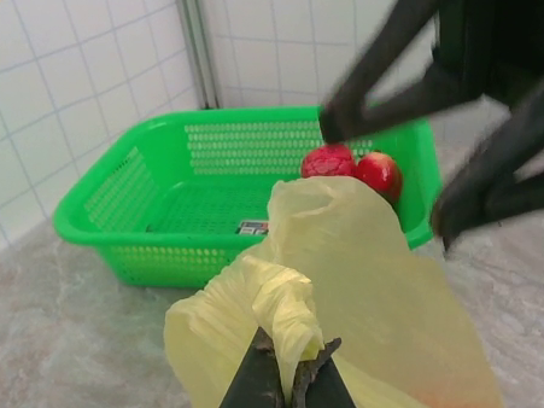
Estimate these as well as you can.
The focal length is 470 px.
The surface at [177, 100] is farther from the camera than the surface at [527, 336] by 469 millimetres.
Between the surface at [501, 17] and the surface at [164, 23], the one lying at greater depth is the surface at [164, 23].
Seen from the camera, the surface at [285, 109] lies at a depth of 595 millimetres.
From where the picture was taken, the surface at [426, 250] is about 499 millimetres away.
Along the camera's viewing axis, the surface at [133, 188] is 585 millimetres out.
